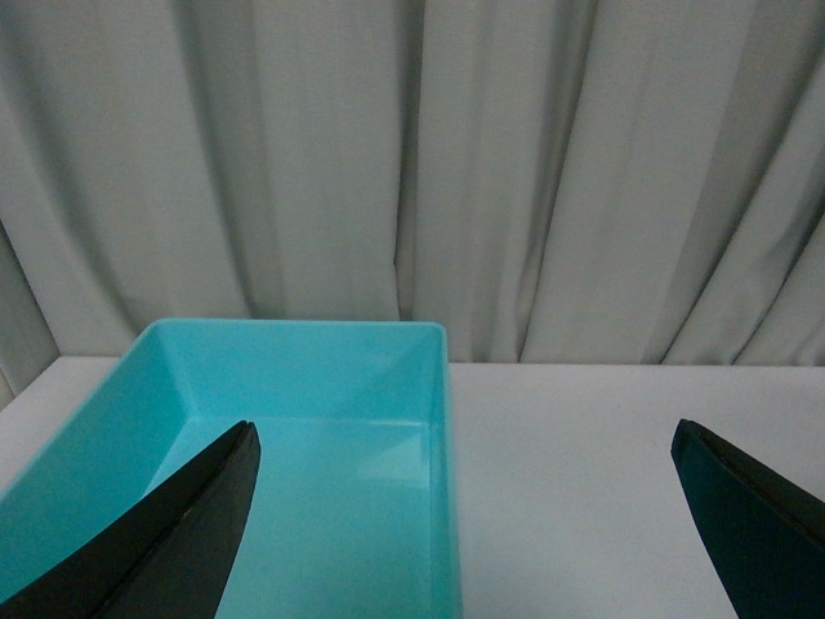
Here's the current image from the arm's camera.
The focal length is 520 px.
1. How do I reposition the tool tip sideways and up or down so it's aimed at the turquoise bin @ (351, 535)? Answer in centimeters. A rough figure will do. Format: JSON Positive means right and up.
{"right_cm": -5, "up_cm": -25}
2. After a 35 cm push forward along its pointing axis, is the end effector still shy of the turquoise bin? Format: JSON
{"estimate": false}
